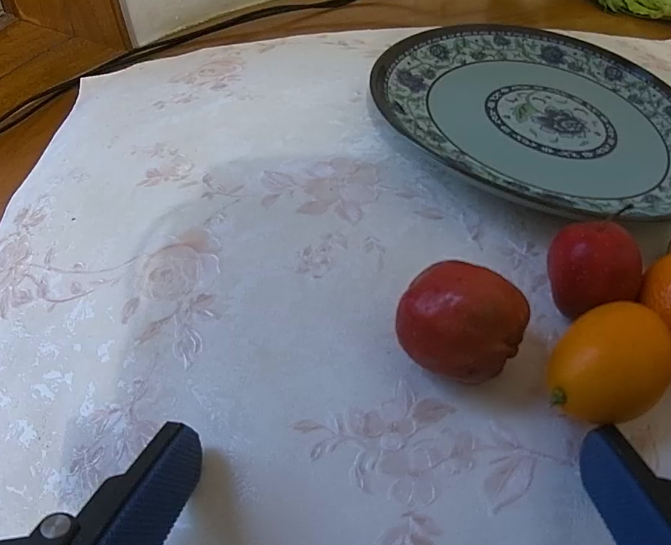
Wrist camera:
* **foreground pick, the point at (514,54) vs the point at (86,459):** point at (86,459)
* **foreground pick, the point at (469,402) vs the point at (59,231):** point at (469,402)
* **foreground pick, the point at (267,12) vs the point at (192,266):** point at (192,266)
